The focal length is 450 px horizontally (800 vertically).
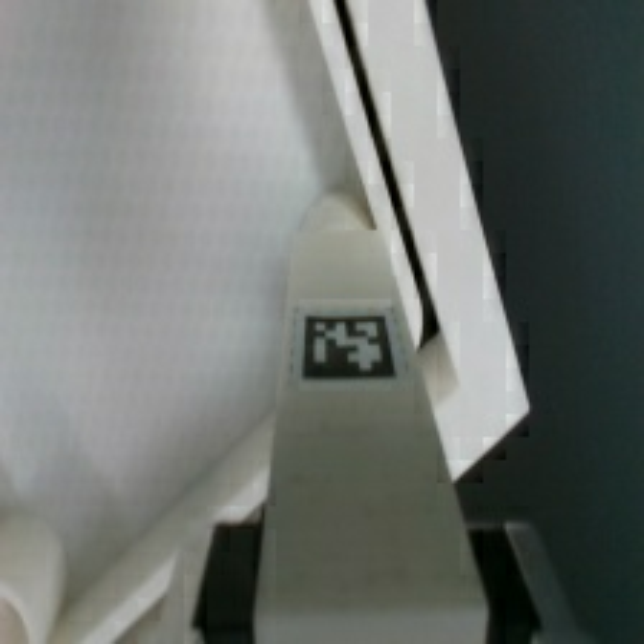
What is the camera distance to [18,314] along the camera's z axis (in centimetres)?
18.7

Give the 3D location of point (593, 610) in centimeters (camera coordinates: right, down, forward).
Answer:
(13.3, 8.2, 22.7)

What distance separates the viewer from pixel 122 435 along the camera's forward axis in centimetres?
19.9

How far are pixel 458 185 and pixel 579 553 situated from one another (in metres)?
0.14

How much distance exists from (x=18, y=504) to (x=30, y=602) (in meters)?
0.03

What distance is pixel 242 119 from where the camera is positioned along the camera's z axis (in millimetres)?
172

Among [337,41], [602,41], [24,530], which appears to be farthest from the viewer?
[24,530]

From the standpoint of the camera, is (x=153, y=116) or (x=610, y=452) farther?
(x=610, y=452)

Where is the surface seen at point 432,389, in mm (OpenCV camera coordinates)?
(41, 16, 174)

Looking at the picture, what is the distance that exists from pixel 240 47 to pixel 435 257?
8.3 centimetres

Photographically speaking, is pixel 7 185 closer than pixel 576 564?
Yes

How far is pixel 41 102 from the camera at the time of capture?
170mm

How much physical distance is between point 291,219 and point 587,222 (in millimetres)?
120

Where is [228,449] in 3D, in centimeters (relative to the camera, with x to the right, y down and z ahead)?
(-4.3, 3.3, 20.1)

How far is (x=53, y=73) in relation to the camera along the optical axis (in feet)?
0.55

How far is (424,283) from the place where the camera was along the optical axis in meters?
0.18

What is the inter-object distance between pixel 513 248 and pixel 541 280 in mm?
15

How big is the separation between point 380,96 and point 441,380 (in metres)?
0.07

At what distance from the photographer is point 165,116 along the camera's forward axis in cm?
17.2

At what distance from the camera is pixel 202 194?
17.8 centimetres

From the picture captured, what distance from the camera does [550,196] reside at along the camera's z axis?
18.2 cm

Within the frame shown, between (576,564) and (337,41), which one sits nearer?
(337,41)

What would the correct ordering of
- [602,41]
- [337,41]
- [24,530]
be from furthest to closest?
[24,530]
[602,41]
[337,41]
